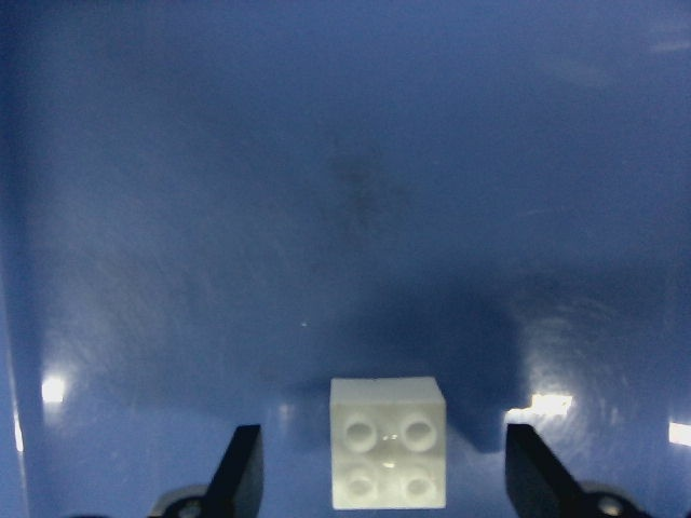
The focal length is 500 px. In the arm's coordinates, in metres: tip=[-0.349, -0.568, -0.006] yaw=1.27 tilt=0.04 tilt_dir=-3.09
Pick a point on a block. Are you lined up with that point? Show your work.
Block: pixel (387, 420)
Spot straight below the gripper: (387, 440)
Offset right in the picture ≈ -0.001 m
Offset up in the picture ≈ 0.013 m
Picture right, in the arm's axes = (cos(yaw), sin(yaw)) = (cos(1.27), sin(1.27)) = (0.296, 0.955)
Picture up, in the arm's axes = (-sin(yaw), cos(yaw)) = (-0.955, 0.296)
Move = offset right × picture right + offset up × picture up = -0.001 × (0.296, 0.955) + 0.013 × (-0.955, 0.296) = (-0.013, 0.003) m
Target = tip + move = (-0.349, -0.568) + (-0.013, 0.003) = (-0.362, -0.565) m
Length of the move = √((-0.013)² + 0.003²) = 0.013 m
Lined up (within 0.02 m)? 0.013 < 0.02, so yes
